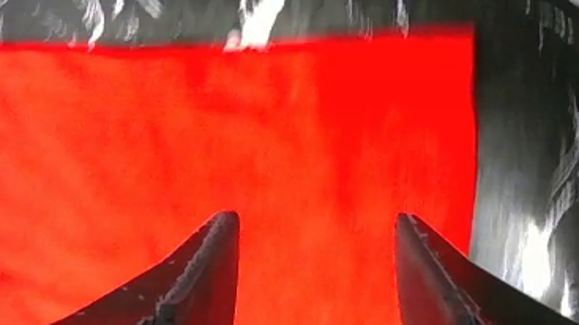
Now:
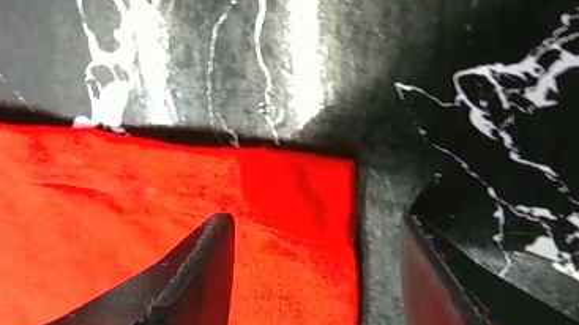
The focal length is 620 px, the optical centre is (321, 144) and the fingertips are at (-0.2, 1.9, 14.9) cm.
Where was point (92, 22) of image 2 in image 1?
out of view
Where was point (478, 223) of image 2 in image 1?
[575, 79]
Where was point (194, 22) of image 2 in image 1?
out of view
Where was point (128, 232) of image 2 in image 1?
[268, 139]
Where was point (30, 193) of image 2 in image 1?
[177, 116]
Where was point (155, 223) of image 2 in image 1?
[295, 125]
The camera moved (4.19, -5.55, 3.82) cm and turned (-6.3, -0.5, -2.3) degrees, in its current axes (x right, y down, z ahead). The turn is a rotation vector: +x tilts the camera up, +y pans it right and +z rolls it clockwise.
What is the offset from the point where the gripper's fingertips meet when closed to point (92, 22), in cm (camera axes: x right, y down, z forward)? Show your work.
Same point in image 1: out of view, so can't triangulate
Estimated depth ≈ 16.4 cm
Right of the camera = (x − centre x) × depth / focal length = (92 − 321) × 16.4 / 620 = -6.1 cm
Down from the camera = (y − centre y) × depth / focal length = (22 − 144) × 16.4 / 620 = -3.2 cm
From the fingertips = (right, down, depth) − fingertips = (-6.1, -3.2, 16.4) − (-0.2, 1.9, 14.9) = (-5.9, -5.1, 1.5) cm
Would the fingertips close on that exact spot? no
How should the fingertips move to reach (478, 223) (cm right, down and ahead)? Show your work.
Same point in image 1: (575, 79)
Lens distortion: small
Without the rotation = (575, 79) rotated by (6.3, 0.5, 2.3) degrees = (590, 19)
Parallax in y = 19 − 223 = -204 px
Pixels from centre = 19 − 144 = -125 px
Depth = (focal length × move down − pixels from centre × move ahead) / parallax = (620 × (-5.55) − (-125) × 3.82) / (-204) = (-3441 − (-477.5)) / (-204) = -2963.5 / (-204) = 14.5 cm
Right of the camera = (x − centre x) × depth / focal length = (478 − 321) × 14.5 / 620 = 3.7 cm
Down from the camera = (y − centre y) × depth / focal length = (223 − 144) × 14.5 / 620 = 1.8 cm
From the fingertips = (right, down, depth) − fingertips = (3.7, 1.8, 14.5) − (-0.2, 1.9, 14.9) = (3.9, -0.1, -0.4) cm
Would the fingertips close on that exact spot? maybe
